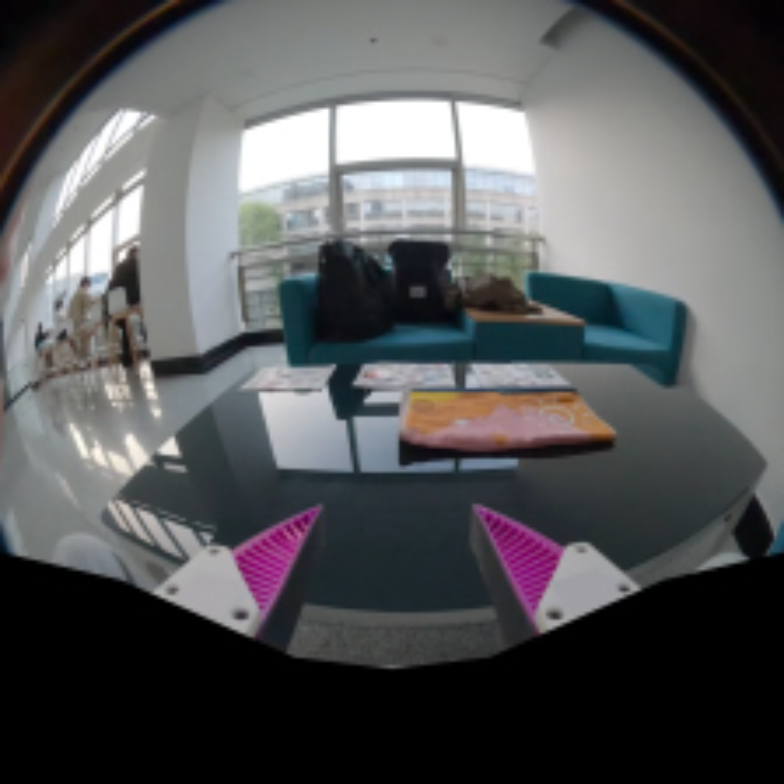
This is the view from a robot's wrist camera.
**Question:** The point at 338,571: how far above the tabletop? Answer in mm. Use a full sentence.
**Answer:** Relative to the tabletop, the height of the point at 338,571 is 0mm.

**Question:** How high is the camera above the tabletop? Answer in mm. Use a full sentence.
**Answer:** The lens's height over the tabletop is 243mm.

